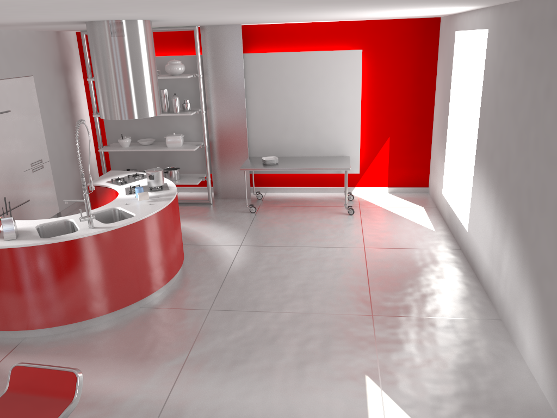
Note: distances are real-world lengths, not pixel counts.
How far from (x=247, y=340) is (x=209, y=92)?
4.31 m

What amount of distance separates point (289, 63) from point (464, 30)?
2446 mm

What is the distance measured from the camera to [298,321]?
14.1 feet

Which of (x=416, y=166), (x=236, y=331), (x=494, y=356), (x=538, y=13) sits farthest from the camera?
(x=416, y=166)

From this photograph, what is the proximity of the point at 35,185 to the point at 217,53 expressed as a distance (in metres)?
3.13

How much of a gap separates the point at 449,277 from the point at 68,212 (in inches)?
217

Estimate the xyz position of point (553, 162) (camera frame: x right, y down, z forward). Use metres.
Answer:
(1.83, -0.31, 3.21)

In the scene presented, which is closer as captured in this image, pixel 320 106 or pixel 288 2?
pixel 288 2

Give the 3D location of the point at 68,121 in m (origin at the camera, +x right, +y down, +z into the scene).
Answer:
(-3.19, -1.33, 7.31)

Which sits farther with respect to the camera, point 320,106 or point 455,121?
point 320,106

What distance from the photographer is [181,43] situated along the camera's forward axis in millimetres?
7364

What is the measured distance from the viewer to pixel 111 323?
437 centimetres

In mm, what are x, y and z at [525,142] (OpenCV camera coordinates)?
(1891, -507, 3698)

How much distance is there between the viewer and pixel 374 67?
7.15m

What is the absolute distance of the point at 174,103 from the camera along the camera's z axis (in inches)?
270

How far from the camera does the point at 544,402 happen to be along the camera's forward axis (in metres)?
3.25

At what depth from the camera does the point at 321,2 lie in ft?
10.9

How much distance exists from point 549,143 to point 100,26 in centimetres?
403

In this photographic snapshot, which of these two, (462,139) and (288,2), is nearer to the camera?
(288,2)

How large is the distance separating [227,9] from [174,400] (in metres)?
2.91

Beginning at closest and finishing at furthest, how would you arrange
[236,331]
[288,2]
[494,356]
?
[288,2] < [494,356] < [236,331]

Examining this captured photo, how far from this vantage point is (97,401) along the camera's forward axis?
3402 millimetres

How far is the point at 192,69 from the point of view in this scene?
718 centimetres
